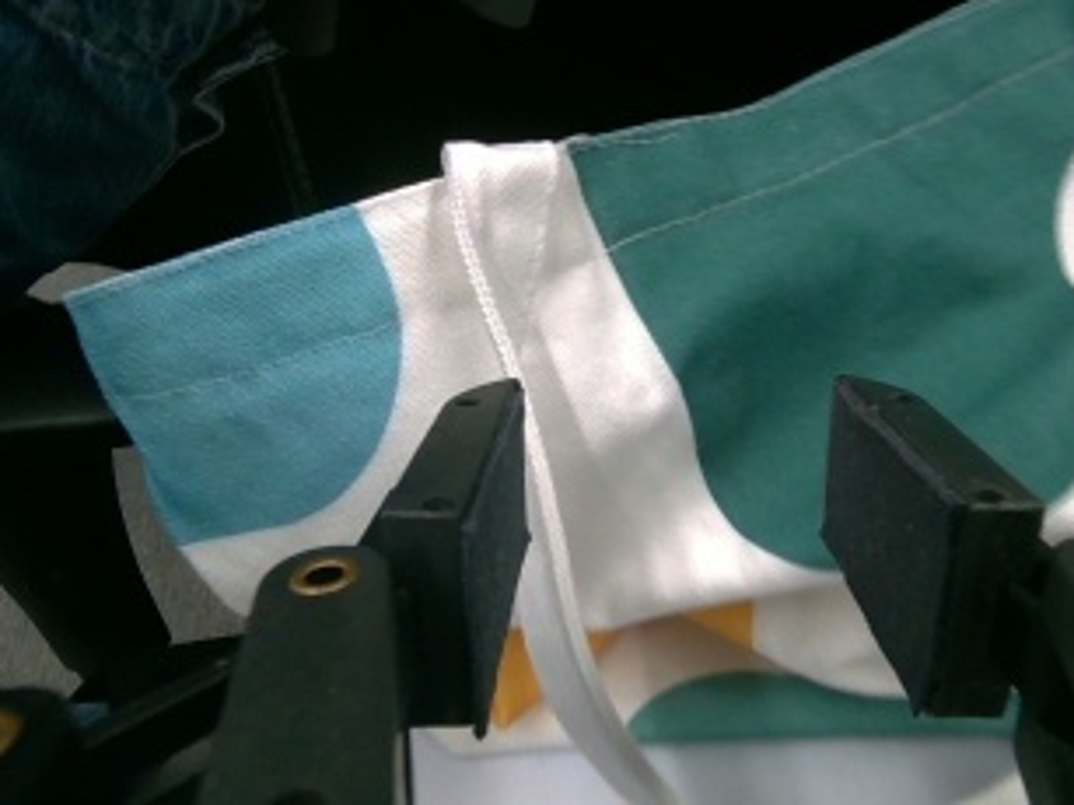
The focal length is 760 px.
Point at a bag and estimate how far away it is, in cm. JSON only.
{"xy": [1019, 222], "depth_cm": 18.5}
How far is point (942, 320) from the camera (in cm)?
18.3
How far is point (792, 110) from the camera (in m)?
0.186
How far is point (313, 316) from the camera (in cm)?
15.1
